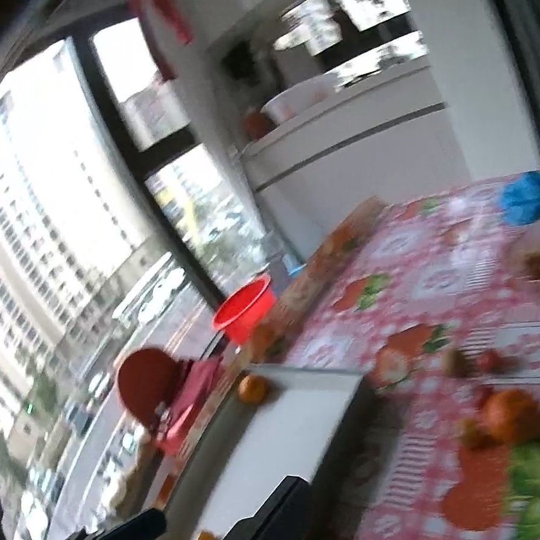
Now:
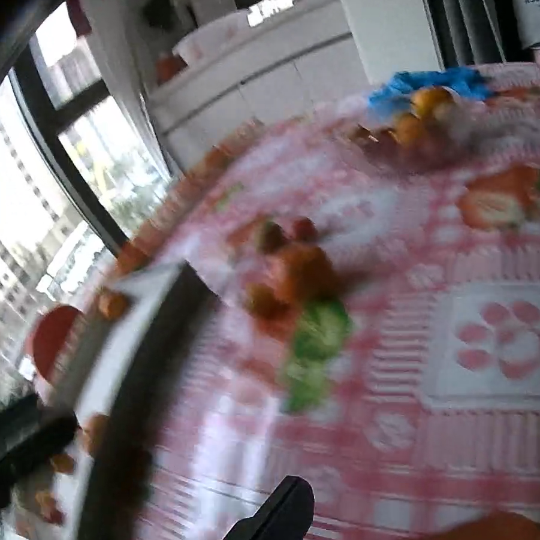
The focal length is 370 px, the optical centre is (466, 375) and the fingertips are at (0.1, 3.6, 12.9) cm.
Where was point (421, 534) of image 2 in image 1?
out of view
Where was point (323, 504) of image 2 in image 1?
out of view
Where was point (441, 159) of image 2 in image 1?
out of view
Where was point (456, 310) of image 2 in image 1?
out of view
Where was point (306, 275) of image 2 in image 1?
[524, 421]
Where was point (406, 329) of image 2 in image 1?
out of view
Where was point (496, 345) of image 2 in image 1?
out of view
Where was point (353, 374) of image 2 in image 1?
out of view
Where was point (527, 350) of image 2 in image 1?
out of view
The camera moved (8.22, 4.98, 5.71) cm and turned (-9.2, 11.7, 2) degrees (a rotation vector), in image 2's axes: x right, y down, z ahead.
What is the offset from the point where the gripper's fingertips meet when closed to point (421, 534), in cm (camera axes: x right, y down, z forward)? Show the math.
In image 1: out of view, so can't triangulate
Estimated depth ≈ 13.5 cm
Right of the camera ≈ -1.8 cm
Down from the camera ≈ 6.3 cm
Offset = (right, down, depth) - fingertips = (-1.8, 6.3, 13.5) - (0.1, 3.6, 12.9) = (-1.9, 2.7, 0.6) cm
Would closing now pinch that exact spot? no
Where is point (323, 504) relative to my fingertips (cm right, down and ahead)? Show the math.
In image 1: out of view, so can't triangulate
Estimated depth ≈ 14.9 cm
Right of the camera ≈ -6.4 cm
Down from the camera ≈ 5.8 cm
Offset = (right, down, depth) - fingertips = (-6.4, 5.8, 14.9) - (0.1, 3.6, 12.9) = (-6.5, 2.2, 2.0) cm
Would closing now pinch that exact spot? no
